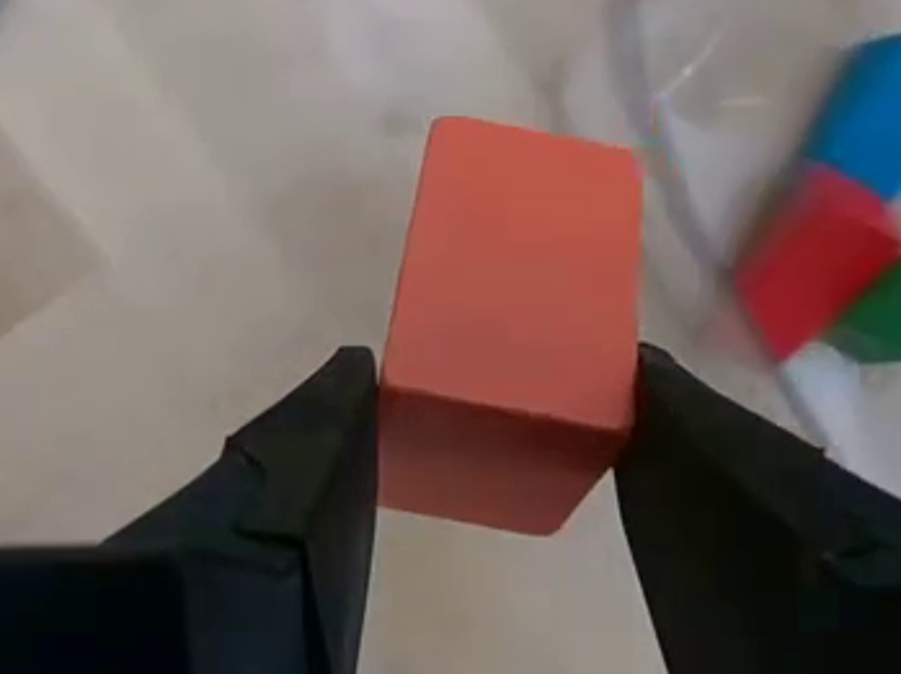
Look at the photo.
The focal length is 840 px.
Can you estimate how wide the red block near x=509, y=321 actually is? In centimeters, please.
Approximately 2.8cm.

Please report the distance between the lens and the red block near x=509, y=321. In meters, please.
Approximately 0.094m.

